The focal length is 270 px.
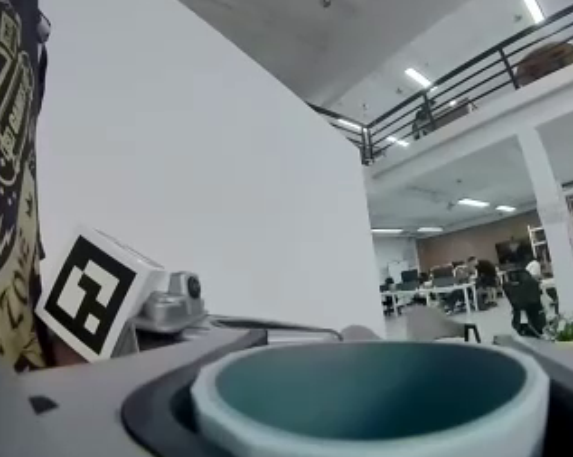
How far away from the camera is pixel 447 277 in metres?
5.562

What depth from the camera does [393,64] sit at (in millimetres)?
4708

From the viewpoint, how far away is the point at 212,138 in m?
1.312

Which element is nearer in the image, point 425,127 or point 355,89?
point 425,127

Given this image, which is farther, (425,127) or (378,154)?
(378,154)

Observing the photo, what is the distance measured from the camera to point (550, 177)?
72.36 inches

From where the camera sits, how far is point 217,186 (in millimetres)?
1264

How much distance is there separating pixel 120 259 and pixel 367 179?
4.388m

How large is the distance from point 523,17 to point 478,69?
2251mm

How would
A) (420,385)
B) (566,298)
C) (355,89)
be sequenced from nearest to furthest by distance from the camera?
(420,385), (566,298), (355,89)

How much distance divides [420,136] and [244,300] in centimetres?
370.9

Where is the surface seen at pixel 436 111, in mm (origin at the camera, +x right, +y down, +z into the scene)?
(2147, -1771, 3384)

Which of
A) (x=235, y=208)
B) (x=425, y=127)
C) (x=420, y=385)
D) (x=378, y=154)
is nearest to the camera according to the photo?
(x=420, y=385)

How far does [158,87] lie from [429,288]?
20.593 ft

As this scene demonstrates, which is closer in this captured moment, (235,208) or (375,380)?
(375,380)

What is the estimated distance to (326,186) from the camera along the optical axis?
1.670 metres

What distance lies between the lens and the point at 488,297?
5402 millimetres

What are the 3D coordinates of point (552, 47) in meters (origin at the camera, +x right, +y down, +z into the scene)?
(2.942, -2.162, 1.767)

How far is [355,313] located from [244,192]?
915 millimetres

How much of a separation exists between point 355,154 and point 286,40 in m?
4.097

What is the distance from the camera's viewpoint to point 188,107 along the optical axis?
127.3cm

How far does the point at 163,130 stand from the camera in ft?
3.870

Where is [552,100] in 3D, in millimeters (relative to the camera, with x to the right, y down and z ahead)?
(2602, -1322, 1709)
